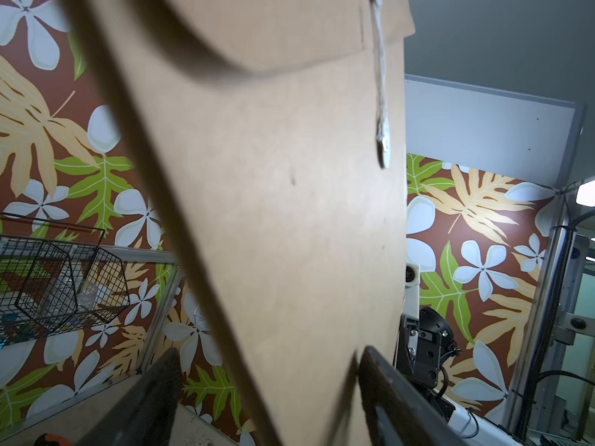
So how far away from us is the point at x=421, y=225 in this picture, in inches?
30.0 inches

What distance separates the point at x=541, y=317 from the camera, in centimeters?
66.7 centimeters

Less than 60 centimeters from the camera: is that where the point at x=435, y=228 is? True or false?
false

